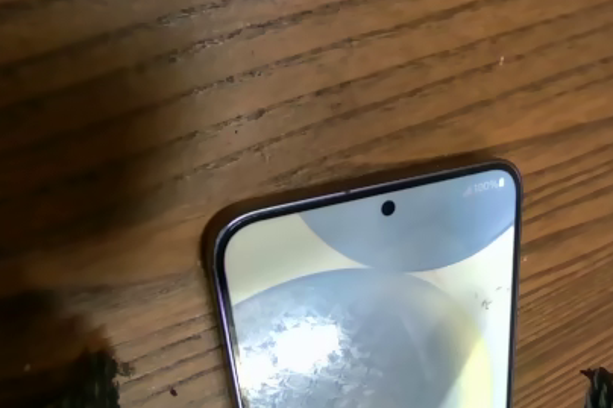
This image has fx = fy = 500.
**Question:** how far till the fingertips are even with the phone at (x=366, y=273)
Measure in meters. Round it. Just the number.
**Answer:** 0.02

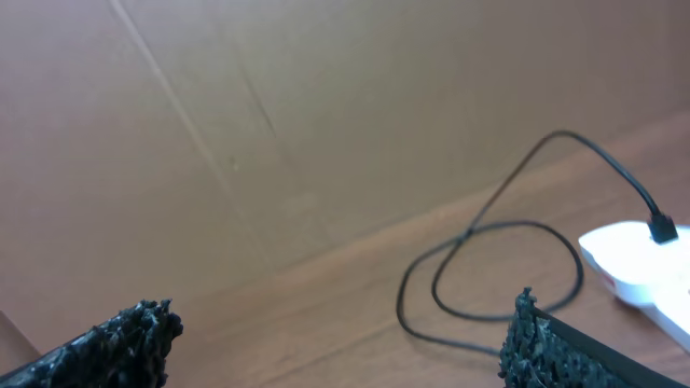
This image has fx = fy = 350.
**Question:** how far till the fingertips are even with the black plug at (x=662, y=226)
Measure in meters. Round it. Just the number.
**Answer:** 0.15

